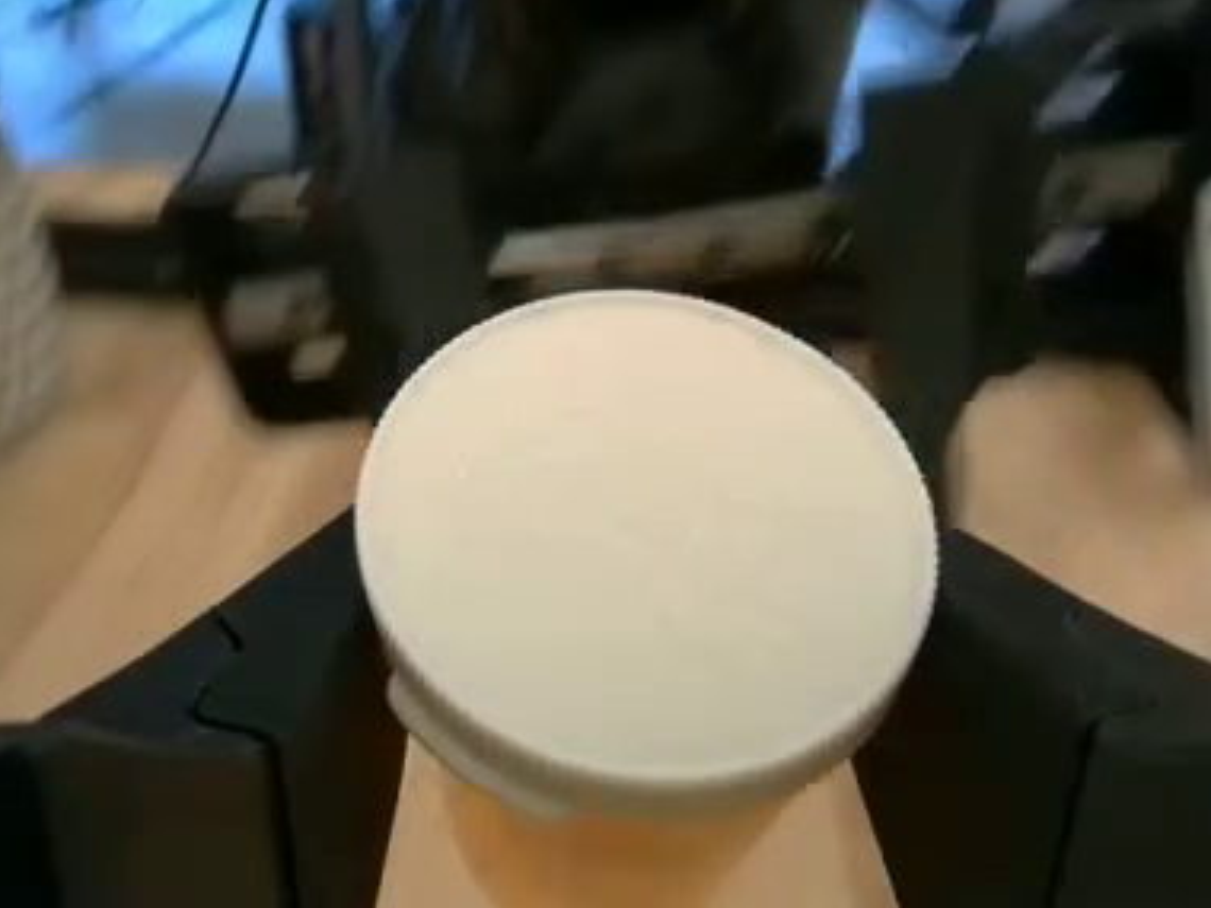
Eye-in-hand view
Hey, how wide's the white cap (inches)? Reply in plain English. Maybe 1.7 inches.
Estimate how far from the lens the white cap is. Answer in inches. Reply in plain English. 3.1 inches, roughly.
